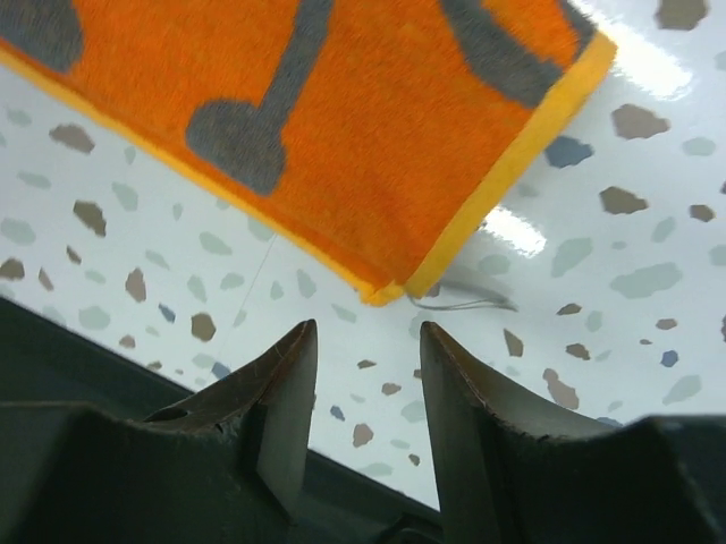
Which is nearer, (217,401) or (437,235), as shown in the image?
(217,401)

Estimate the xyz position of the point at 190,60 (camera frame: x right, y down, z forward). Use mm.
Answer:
(-67, -80, 162)

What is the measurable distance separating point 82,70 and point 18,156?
0.246ft

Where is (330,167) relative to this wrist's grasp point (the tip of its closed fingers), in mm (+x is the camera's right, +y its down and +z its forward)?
(-14, -60, 21)

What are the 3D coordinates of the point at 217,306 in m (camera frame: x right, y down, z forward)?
(-0.081, 0.015, 0.234)

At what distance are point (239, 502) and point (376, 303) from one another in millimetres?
147

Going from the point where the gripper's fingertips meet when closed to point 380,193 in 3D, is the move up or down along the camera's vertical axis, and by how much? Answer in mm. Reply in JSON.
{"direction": "up", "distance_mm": 50}

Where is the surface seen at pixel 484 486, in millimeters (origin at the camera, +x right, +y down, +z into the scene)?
(17, 32, 68)

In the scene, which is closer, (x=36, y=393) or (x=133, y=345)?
(x=133, y=345)

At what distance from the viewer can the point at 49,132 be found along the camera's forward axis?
0.658 feet

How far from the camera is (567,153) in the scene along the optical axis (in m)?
0.174

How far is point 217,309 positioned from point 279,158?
0.331ft

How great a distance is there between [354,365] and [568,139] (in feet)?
0.488

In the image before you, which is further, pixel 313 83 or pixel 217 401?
pixel 313 83

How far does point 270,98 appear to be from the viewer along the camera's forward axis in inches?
6.45

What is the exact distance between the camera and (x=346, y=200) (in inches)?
6.87

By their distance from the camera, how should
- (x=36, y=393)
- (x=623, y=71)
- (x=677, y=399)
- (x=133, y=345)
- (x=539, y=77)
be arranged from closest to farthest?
1. (x=539, y=77)
2. (x=623, y=71)
3. (x=677, y=399)
4. (x=133, y=345)
5. (x=36, y=393)

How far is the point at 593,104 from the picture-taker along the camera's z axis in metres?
0.165

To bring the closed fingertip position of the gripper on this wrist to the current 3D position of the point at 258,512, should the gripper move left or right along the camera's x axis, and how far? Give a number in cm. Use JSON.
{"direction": "left", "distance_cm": 1.8}

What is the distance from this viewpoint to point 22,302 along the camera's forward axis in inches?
9.95

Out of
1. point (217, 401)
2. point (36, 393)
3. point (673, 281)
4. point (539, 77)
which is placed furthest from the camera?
point (36, 393)

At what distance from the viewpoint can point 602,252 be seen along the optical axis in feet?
0.626

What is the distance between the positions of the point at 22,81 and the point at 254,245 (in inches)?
4.73

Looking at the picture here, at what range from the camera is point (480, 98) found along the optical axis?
5.71 inches

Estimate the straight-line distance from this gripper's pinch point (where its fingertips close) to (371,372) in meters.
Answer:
0.097

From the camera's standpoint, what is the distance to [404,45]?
0.481ft

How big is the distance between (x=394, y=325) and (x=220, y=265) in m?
0.092
